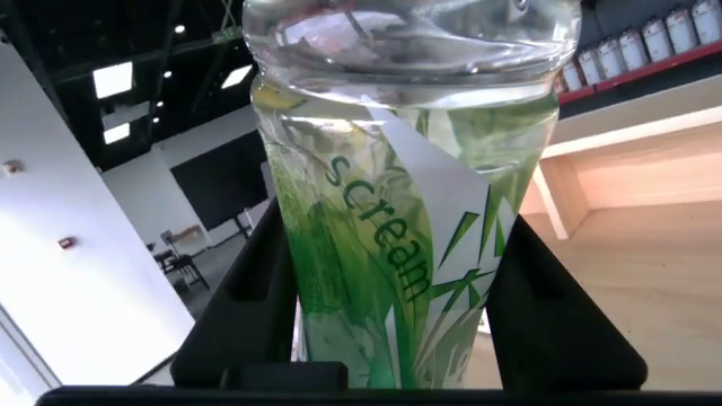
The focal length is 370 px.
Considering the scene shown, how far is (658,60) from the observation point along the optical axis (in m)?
1.555

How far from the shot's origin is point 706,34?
1423 mm

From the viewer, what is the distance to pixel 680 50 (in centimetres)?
149.2

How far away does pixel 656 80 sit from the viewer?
164.4 cm
